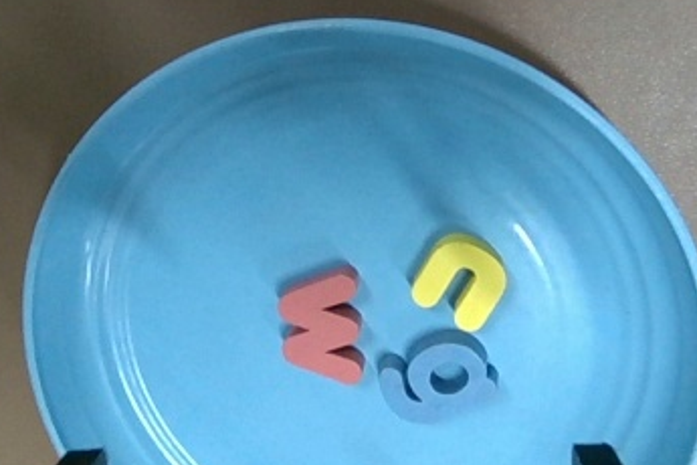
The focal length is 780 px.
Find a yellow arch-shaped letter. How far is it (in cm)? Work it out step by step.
Position in the image: (459, 253)
Opposite edges: (426, 259), (498, 300)
Size in the image = √((498 − 426)² + (300 − 259)²) = 83 px
Actual size ≈ 2.4 cm
Depth = focal length × actual size ÷ size in the image = 780 × 2.4 ÷ 83 = 22.6 cm
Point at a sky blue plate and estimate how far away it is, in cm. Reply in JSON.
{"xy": [289, 152], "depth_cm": 22.3}
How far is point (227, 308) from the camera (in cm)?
23.9
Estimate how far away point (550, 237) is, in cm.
22.1
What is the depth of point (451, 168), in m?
0.219
